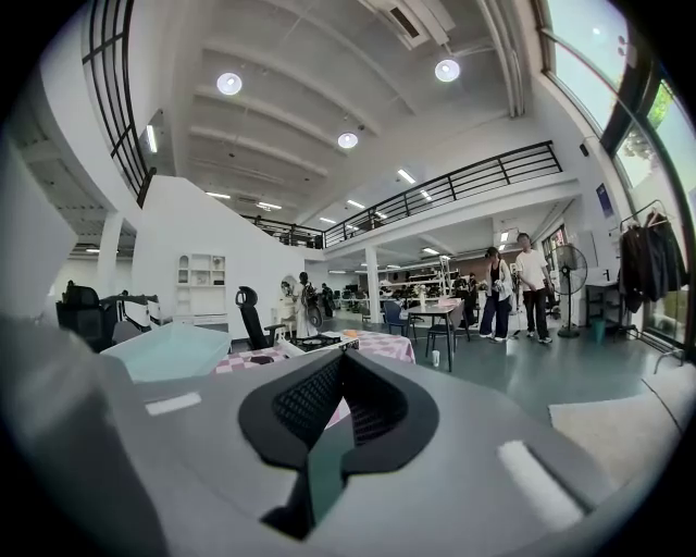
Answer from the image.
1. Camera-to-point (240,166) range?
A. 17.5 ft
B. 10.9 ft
A
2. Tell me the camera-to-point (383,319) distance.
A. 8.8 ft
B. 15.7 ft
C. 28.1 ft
B
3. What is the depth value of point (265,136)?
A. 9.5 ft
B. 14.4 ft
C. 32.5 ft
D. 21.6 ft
B
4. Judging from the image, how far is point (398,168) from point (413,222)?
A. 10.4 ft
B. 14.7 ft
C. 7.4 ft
C
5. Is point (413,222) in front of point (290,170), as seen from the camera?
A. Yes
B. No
A
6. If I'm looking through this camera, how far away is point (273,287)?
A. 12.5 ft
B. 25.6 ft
A
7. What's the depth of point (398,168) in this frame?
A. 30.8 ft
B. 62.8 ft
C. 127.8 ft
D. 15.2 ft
D
